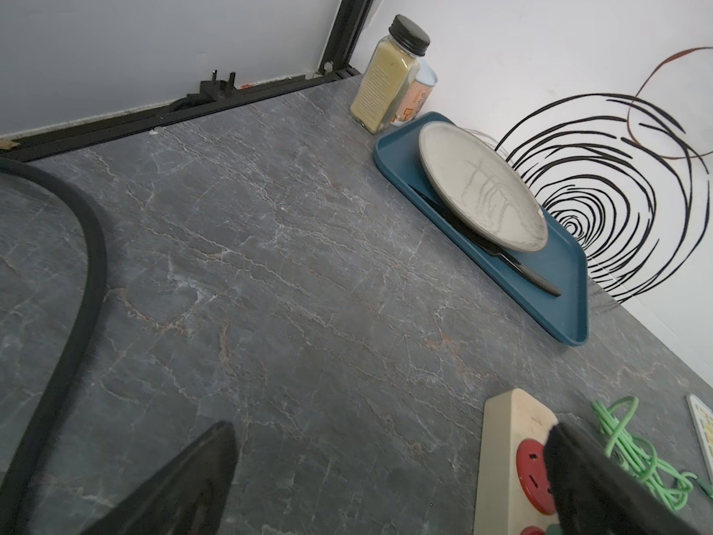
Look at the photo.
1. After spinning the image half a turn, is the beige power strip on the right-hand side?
no
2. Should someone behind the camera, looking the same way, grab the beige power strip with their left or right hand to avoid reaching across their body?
right
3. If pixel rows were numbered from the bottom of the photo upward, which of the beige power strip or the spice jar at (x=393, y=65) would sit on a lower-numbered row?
the beige power strip
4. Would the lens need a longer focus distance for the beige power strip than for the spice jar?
no
